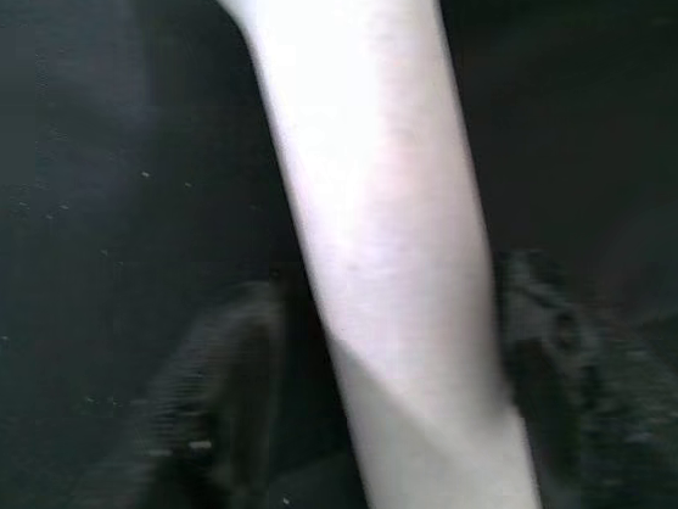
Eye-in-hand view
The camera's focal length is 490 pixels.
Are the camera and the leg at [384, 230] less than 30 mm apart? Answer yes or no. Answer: no
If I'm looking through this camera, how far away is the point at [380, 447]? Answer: 92 mm
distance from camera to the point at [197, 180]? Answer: 106 mm
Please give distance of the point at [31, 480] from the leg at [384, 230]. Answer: 89 mm
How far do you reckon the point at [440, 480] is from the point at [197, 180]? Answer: 76 mm
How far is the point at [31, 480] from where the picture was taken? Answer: 103 mm
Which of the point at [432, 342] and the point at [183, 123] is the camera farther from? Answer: the point at [183, 123]
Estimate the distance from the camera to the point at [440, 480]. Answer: 90 mm
